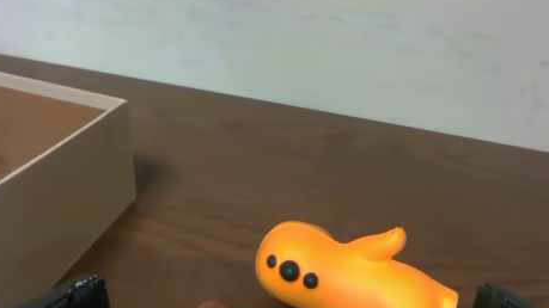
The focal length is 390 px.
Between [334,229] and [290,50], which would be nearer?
[334,229]

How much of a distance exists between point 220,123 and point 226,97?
9.2 cm

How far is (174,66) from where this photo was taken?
625 mm

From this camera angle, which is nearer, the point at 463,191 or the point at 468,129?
the point at 463,191

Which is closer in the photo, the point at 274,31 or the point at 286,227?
the point at 286,227

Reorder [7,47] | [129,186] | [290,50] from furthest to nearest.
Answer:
[7,47]
[290,50]
[129,186]

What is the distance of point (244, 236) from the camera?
35.6 centimetres

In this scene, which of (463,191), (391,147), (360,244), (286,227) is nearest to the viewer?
(360,244)

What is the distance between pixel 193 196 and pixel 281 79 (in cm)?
27.8

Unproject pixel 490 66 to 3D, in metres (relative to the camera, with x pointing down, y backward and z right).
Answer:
(-0.125, -0.543, 0.308)

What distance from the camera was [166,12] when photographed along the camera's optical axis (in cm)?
58.5

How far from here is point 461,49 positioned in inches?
21.23

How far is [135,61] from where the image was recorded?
63.2 centimetres

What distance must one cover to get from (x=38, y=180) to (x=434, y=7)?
1.646 ft

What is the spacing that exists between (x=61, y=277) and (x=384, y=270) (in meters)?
0.240

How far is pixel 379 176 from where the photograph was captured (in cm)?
47.3

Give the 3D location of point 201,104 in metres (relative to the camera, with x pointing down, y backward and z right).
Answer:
(-0.074, -0.589, -0.109)

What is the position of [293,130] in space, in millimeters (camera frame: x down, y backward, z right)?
(-32, -549, 28)

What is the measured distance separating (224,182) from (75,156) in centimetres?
17.2

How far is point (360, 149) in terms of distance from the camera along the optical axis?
52.6 centimetres

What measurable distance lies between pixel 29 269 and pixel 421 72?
52.4 centimetres

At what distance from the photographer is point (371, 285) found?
237 millimetres

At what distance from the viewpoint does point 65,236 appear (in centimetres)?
29.0
